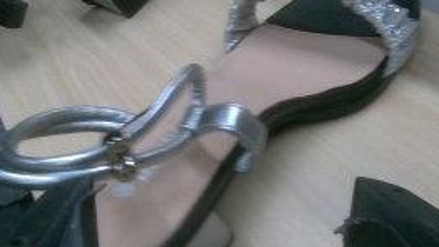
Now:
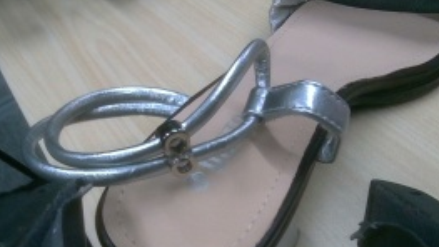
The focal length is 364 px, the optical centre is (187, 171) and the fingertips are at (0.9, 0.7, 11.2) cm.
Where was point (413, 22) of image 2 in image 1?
[350, 45]
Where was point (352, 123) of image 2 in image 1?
[289, 137]
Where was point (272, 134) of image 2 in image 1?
[203, 147]
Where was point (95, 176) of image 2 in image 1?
[45, 179]
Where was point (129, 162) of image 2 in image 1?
[77, 167]
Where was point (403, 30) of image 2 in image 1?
[340, 52]
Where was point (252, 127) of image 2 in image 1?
[188, 140]
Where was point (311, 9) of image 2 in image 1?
[262, 33]
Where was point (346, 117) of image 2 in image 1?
[260, 135]
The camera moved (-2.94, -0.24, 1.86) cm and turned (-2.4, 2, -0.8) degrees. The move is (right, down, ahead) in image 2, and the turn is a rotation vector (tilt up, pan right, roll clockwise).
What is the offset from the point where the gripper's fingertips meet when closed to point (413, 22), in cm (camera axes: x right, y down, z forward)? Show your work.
Match in image 1: (350, 45)
Lens distortion: small
With the camera's turn undone = (350, 45) rotated by (2.4, -2, 0.8) degrees = (339, 32)
Shift in x = 339 − 413 = -74 px
Pixels from centre = 339 − 187 = 152 px
Depth = (focal length × move right − pixels from centre × move ahead) ÷ shift = (364 × (-2.94) − 152 × 1.86) ÷ (-74) = (-1070.16 − 282.72) ÷ (-74) = -1352.88 ÷ (-74) = 18.3 cm
Right of the camera = (x − centre x) × depth ÷ focal length = (413 − 187) × 18.3 ÷ 364 = 11.4 cm
Down from the camera = (y − centre y) × depth ÷ focal length = (22 − 171) × 18.3 ÷ 364 = -7.5 cm
Offset = (right, down, depth) − fingertips = (11.4, -7.5, 18.3) − (0.9, 0.7, 11.2) = (10.5, -8.2, 7.1) cm
Between the fingers? no
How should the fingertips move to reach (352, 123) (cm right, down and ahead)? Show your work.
Match in image 1: (289, 137)
Lens distortion: small
With the camera's turn undone = (289, 137) rotated by (2.4, -2, 0.8) degrees = (276, 123)
Shift in x = 276 − 352 = -76 px
Pixels from centre = 276 − 187 = 89 px
Depth = (focal length × move right − pixels from centre × move ahead) ÷ shift = (364 × (-2.94) − 89 × 1.86) ÷ (-76) = (-1070.16 − 165.54) ÷ (-76) = -1235.7 ÷ (-76) = 16.3 cm
Right of the camera = (x − centre x) × depth ÷ focal length = (352 − 187) × 16.3 ÷ 364 = 7.4 cm
Down from the camera = (y − centre y) × depth ÷ focal length = (123 − 171) × 16.3 ÷ 364 = -2.1 cm
Offset = (right, down, depth) − fingertips = (7.4, -2.1, 16.3) − (0.9, 0.7, 11.2) = (6.5, -2.8, 5.1) cm
Between the fingers? no
